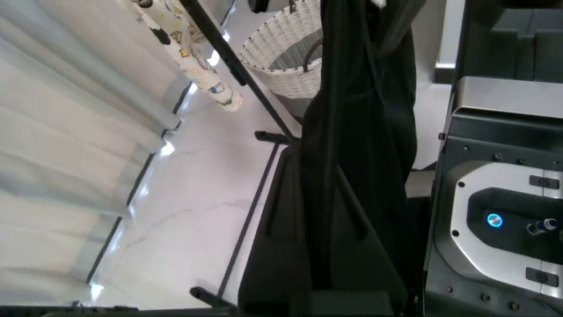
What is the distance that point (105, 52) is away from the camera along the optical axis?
1231 millimetres

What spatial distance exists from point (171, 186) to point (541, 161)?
54.89 inches

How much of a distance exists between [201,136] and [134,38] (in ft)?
1.82

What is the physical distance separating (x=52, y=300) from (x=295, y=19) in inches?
57.97

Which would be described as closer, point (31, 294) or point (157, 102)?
point (31, 294)

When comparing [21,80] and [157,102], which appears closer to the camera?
[21,80]

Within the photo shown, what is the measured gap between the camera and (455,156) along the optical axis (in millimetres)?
380

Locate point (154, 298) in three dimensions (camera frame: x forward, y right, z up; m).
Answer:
(1.210, -0.533, -0.592)

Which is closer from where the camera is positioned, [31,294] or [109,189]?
[31,294]

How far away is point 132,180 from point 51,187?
354 mm

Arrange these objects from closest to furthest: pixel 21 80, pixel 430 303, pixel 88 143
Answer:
1. pixel 430 303
2. pixel 21 80
3. pixel 88 143

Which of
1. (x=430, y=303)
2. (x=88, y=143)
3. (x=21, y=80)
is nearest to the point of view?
(x=430, y=303)

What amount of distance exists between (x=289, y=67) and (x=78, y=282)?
1350 mm

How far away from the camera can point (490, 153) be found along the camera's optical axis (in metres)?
0.37

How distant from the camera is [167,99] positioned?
157.8 centimetres

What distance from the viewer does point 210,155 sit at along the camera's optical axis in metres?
1.43

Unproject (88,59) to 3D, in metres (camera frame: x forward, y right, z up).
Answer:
(1.140, -0.769, 0.403)

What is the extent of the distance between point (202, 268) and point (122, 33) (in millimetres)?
1101

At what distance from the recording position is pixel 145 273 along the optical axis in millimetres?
1279

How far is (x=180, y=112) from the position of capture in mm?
1612

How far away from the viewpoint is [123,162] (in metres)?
1.42

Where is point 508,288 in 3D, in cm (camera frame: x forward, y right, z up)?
(30.8, 24.9, -14.1)

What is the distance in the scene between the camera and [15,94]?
1.01 metres
